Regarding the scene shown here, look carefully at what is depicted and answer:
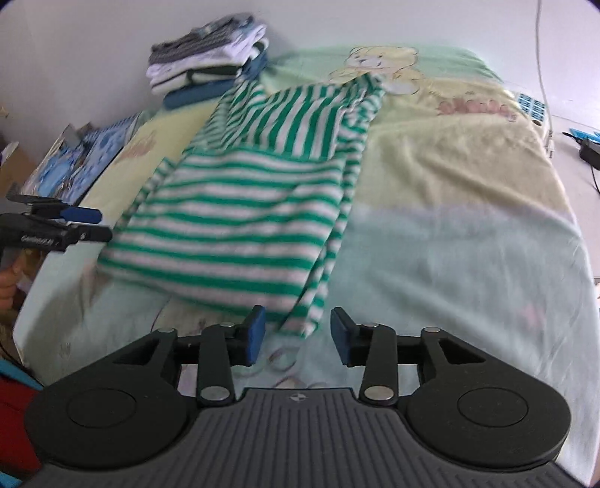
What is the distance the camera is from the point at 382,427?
0.048 m

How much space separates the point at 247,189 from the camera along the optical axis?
9.89 inches

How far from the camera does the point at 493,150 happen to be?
239mm

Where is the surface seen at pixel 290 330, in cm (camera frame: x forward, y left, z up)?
(18.8, 0.5, -5.6)

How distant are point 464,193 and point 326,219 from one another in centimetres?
13.1

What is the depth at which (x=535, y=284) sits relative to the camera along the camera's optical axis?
0.510 feet

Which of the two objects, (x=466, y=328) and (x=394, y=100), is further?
(x=394, y=100)

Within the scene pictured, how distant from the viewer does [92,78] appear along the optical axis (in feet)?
2.273

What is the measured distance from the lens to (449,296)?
17.5 cm

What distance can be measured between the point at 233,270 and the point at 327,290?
74 millimetres

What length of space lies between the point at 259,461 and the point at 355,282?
6.70 inches

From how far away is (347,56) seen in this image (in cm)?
48.4

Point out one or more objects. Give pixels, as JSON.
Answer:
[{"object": "white wall", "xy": [93, 44]}]

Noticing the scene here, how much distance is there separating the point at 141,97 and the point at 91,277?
778mm

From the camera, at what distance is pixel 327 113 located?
0.283 m

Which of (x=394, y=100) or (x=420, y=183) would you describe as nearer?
(x=420, y=183)

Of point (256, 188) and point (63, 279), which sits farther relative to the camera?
point (63, 279)

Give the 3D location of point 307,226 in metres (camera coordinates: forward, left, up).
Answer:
(0.213, -0.007, 0.017)
